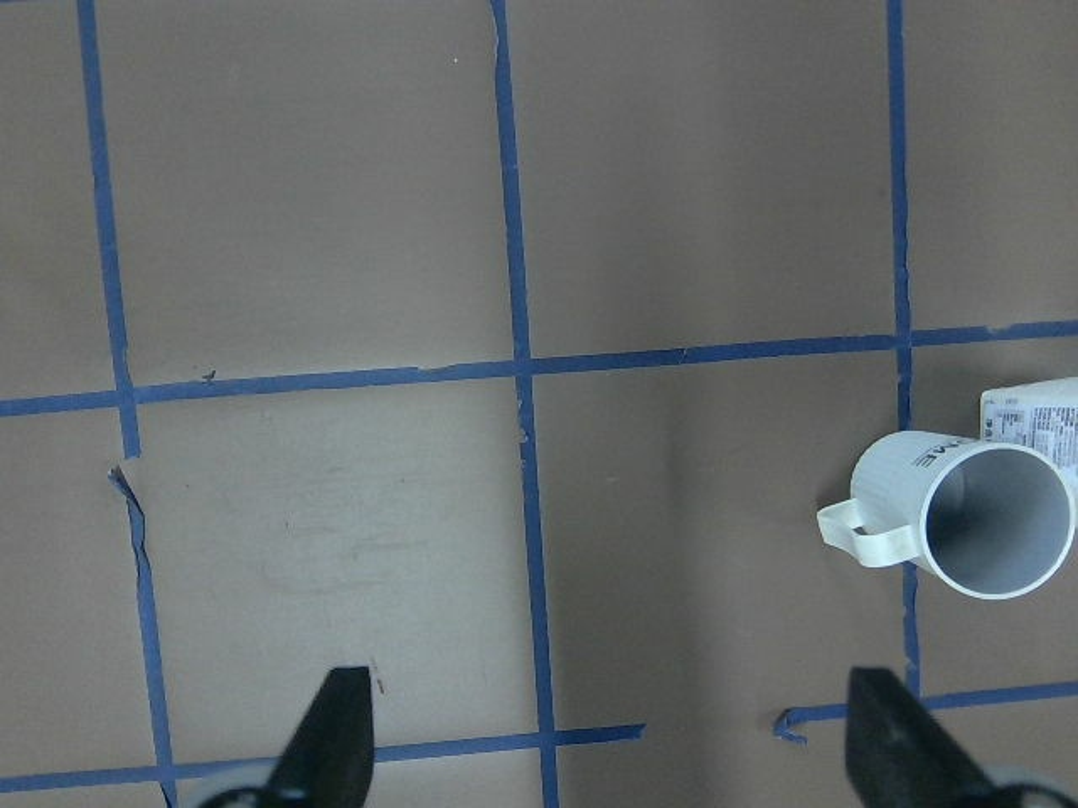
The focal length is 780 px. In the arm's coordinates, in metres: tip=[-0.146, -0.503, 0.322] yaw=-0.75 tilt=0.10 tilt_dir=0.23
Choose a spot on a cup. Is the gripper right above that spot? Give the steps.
Cup: pixel (979, 512)
Where the gripper would land: (538, 486)
Offset right in the image ≈ 0.263 m
Offset up in the image ≈ -0.019 m
Image right, in the arm's axes = (cos(yaw), sin(yaw)) = (cos(-0.75), sin(-0.75)) = (0.732, -0.682)
Image up, in the arm's axes = (-sin(yaw), cos(yaw)) = (0.682, 0.732)
Move = offset right × image right + offset up × image up = 0.263 × (0.732, -0.682) + (-0.019) × (0.682, 0.732) = (0.180, -0.193) m
New position = tip + move = (-0.146, -0.503) + (0.180, -0.193) = (0.034, -0.696) m
Length of the move = √(0.180² + (-0.193)²) = 0.264 m
Lined up (within 0.02 m)? 0.264 ≥ 0.02, so no
